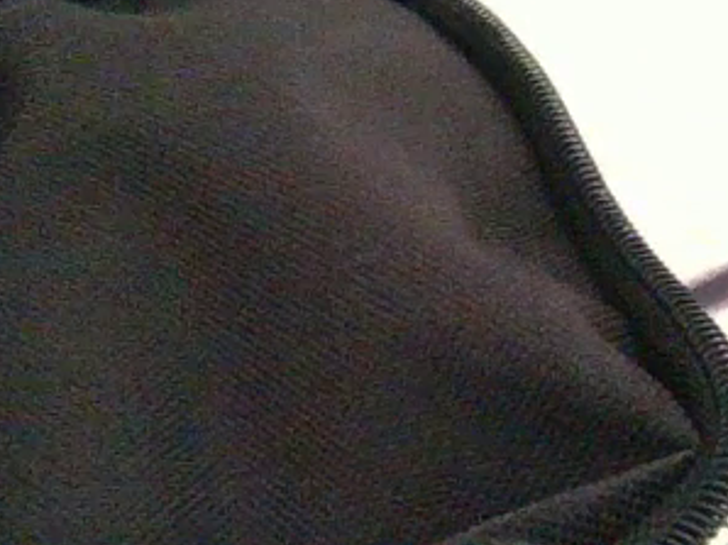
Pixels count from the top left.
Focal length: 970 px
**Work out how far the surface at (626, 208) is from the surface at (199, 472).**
14.1 inches

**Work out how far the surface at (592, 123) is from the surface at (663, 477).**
15.7 inches

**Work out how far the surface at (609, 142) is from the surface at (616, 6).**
3.5 inches

